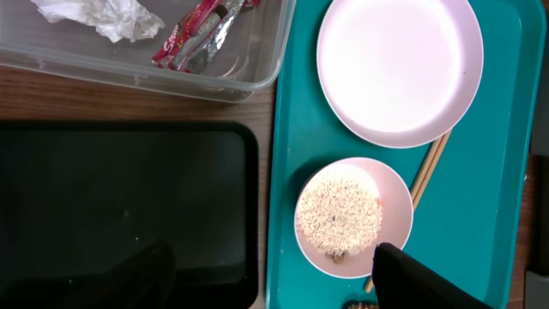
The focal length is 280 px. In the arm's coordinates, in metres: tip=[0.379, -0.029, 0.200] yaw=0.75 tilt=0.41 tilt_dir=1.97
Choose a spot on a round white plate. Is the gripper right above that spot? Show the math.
Round white plate: pixel (401, 51)
Where the gripper would land: (246, 174)
Gap right in the picture ≈ 0.169 m
Gap up in the picture ≈ 0.138 m
Picture right, in the arm's axes = (cos(yaw), sin(yaw)) = (cos(0.75), sin(0.75)) = (0.732, 0.682)
Picture up, in the arm's axes = (-sin(yaw), cos(yaw)) = (-0.682, 0.732)
Move = gap right · picture right + gap up · picture up = 0.169 · (0.732, 0.682) + 0.138 · (-0.682, 0.732) = (0.030, 0.216) m
Target = tip + move = (0.379, -0.029) + (0.030, 0.216) = (0.409, 0.187) m
Length of the move = √(0.030² + 0.216²) = 0.218 m
Lined up (within 0.02 m)? 0.218 ≥ 0.02, so no
